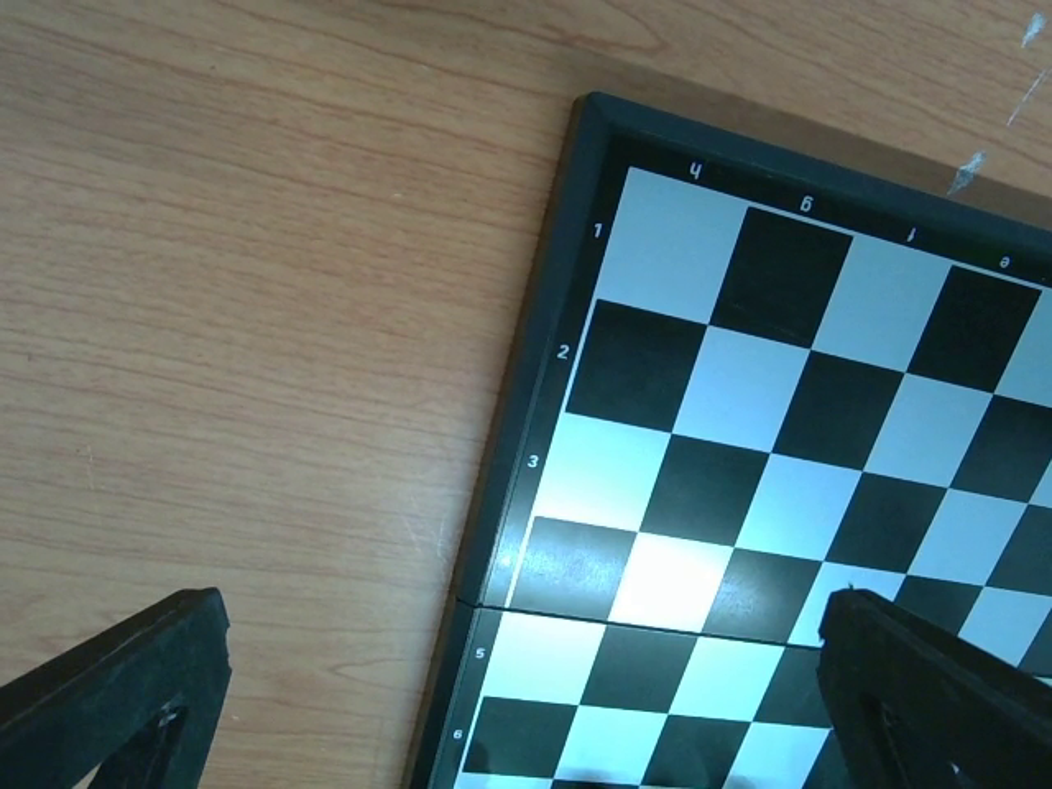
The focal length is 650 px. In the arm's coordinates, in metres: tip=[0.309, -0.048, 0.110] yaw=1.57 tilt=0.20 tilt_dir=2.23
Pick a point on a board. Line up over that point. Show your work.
Board: at (776, 403)
Going straight down, the gripper lands at: (471, 415)
Offset right in the image ≈ 0.085 m
Offset up in the image ≈ 0.004 m
Image right, in the arm's axes = (cos(yaw), sin(yaw)) = (cos(1.57), sin(1.57)) = (0.001, 1.000)
Image up, in the arm's axes = (-sin(yaw), cos(yaw)) = (-1.000, 0.001)
Move = offset right × image right + offset up × image up = 0.085 × (0.001, 1.000) + 0.004 × (-1.000, 0.001) = (-0.004, 0.085) m
New position = tip + move = (0.309, -0.048) + (-0.004, 0.085) = (0.305, 0.037) m
Distance to move = √((-0.004)² + 0.085²) = 0.085 m
Lined up to begin with (within 0.02 m)? 0.085 ≥ 0.02, so no
